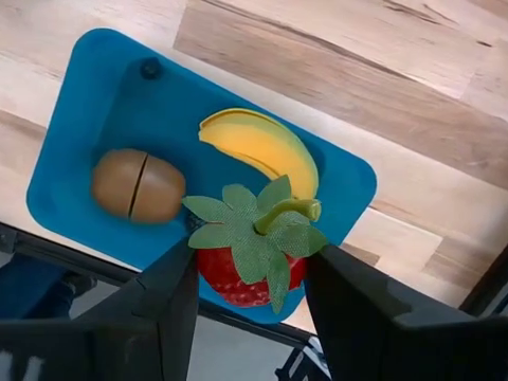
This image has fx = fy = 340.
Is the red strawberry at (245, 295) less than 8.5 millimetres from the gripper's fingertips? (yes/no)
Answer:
no
